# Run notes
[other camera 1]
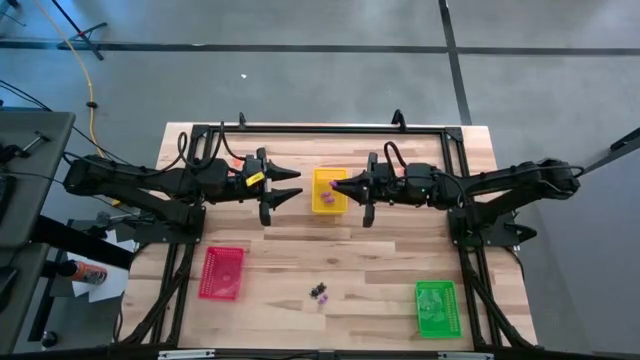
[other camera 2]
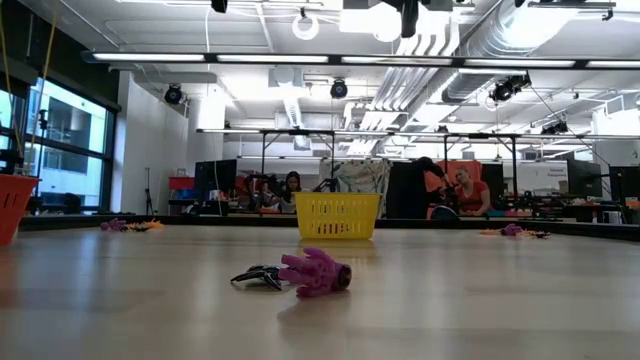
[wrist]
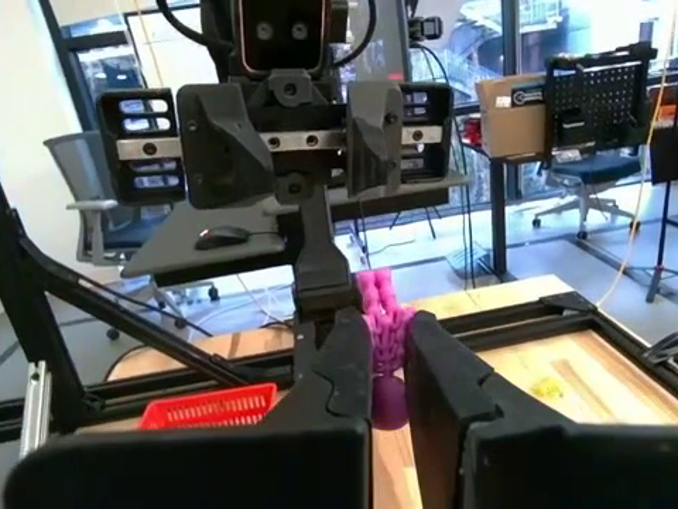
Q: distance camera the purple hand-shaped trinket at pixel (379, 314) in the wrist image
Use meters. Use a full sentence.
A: The depth of the purple hand-shaped trinket at pixel (379, 314) in the wrist image is 0.103 metres.
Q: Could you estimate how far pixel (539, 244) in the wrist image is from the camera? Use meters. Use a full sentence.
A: Pixel (539, 244) in the wrist image lies at roughly 3.069 metres from the camera.
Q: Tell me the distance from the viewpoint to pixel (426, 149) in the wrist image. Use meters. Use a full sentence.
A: From the lens, pixel (426, 149) in the wrist image is about 0.270 metres away.
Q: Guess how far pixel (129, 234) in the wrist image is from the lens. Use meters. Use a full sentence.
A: Looking through the camera, pixel (129, 234) in the wrist image is about 2.718 metres away.
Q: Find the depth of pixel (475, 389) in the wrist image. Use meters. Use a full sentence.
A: The camera sees pixel (475, 389) in the wrist image at a depth of 0.067 metres.
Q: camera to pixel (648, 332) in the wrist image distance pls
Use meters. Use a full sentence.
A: In camera coordinates, pixel (648, 332) in the wrist image has a depth of 1.988 metres.
